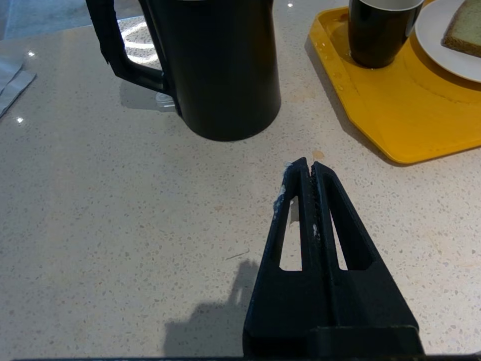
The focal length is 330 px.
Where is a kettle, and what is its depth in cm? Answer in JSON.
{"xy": [219, 65], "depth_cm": 31.5}
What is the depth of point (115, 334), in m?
0.299
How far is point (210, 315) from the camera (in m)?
0.307
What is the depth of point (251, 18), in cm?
29.4
